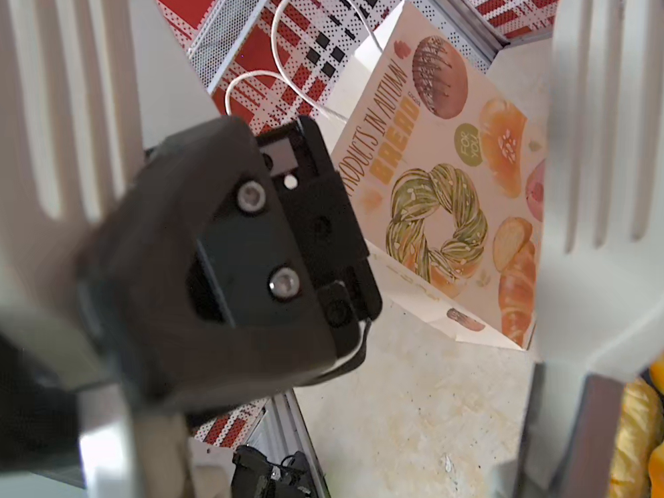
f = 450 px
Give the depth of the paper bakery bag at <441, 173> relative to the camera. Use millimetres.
409 mm.

